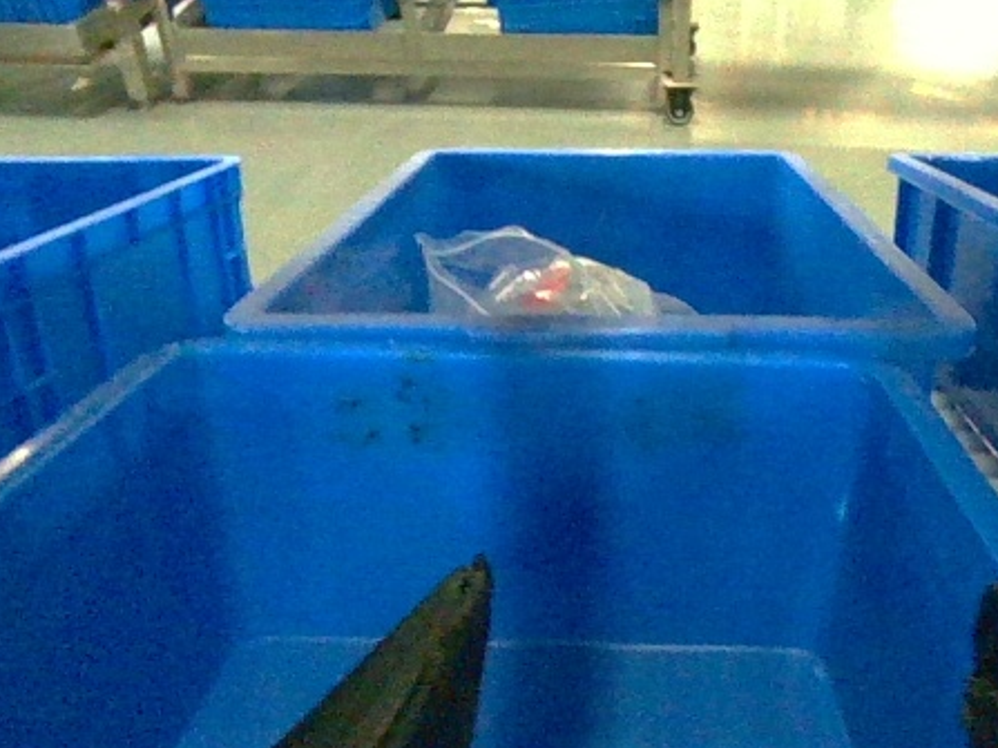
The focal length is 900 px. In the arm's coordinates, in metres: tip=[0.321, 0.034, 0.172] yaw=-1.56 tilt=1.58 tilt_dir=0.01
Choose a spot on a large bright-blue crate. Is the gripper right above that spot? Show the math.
Large bright-blue crate: at (264, 463)
Spot straight below the gripper: below the image
Gap right in the image: about -0.173 m
Gap up in the image: about 0.262 m
Image right, in the arm's axes = (cos(yaw), sin(yaw)) = (cos(-1.56), sin(-1.56)) = (0.011, -1.000)
Image up, in the arm's axes = (-sin(yaw), cos(yaw)) = (1.000, 0.011)
Move = gap right * image right + gap up * image up = -0.173 * (0.011, -1.000) + 0.262 * (1.000, 0.011) = (0.260, 0.176) m
New position = tip + move = (0.321, 0.034) + (0.260, 0.176) = (0.581, 0.210) m
Length of the move = sqrt(0.260^2 + 0.176^2) = 0.314 m
Lined up (within 0.02 m)? 0.314 >= 0.02, so no
